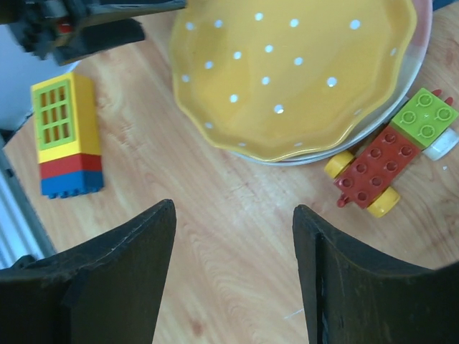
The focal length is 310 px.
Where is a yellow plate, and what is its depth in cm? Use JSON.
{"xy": [288, 71], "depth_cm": 24.8}
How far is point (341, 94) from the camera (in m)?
0.232
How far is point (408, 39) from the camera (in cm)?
20.3
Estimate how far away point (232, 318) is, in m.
0.307
